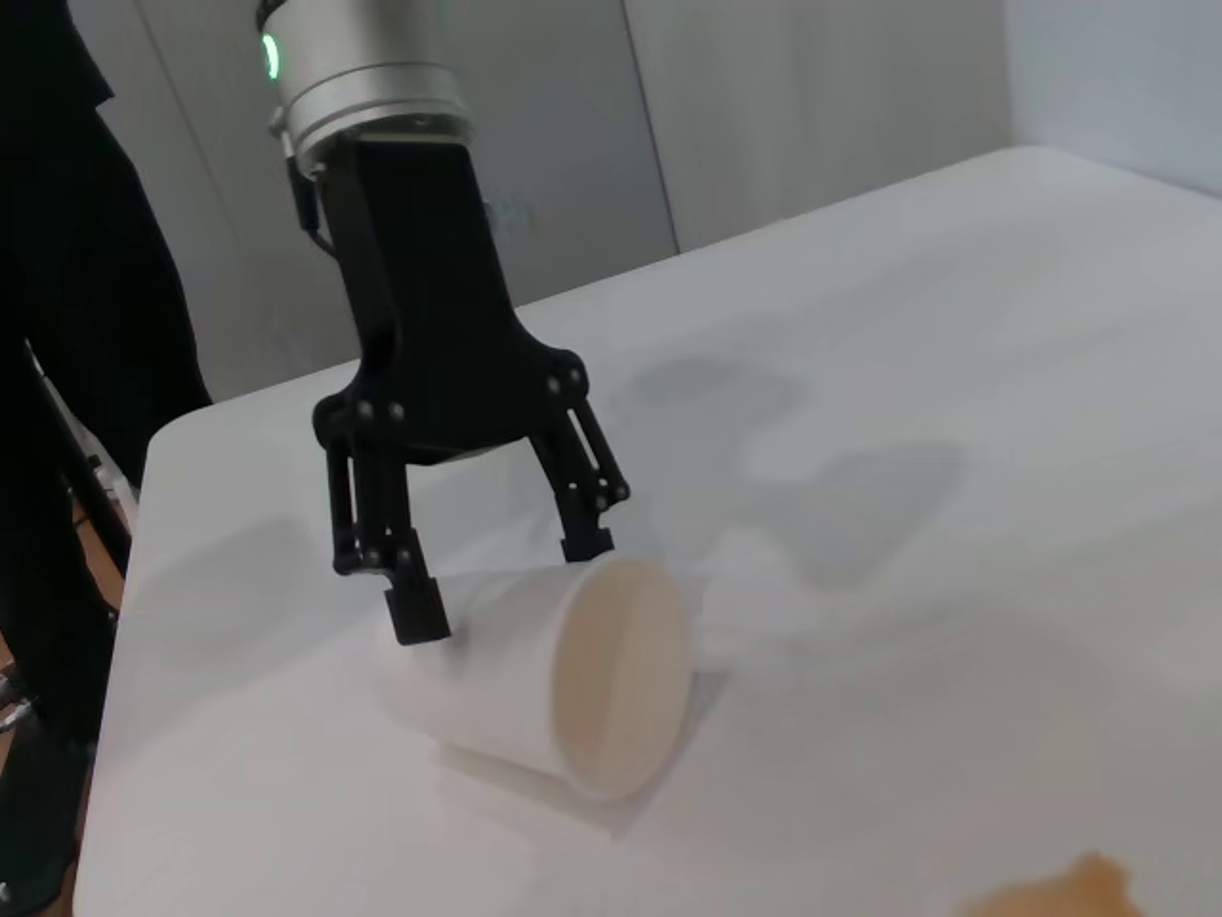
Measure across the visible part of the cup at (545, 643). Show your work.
Physical size ≈ 6.1 cm
Edges: (501, 758), (576, 564)
Apparent size = √((576 - 501)² + (758 - 564)²) = 208 px
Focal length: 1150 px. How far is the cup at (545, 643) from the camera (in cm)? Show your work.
Depth = focal length · physical size / apparent size = 1150 · 6.1 / 208 = 33.7 cm
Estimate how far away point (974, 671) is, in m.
0.38
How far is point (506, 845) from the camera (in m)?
0.35
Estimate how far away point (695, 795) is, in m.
0.35
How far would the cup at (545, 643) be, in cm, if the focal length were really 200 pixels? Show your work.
Depth = focal length · physical size / apparent size = 200 · 6.1 / 208 = 5.9 cm
